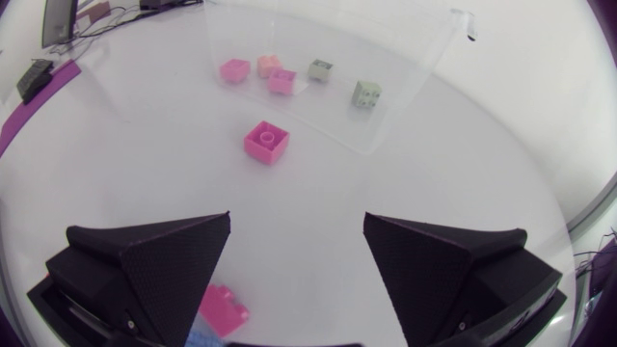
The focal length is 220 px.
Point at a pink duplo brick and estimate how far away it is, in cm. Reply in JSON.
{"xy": [266, 140], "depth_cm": 21.0}
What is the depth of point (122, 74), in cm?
28.2
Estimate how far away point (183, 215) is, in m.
0.16
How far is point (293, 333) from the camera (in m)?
0.12
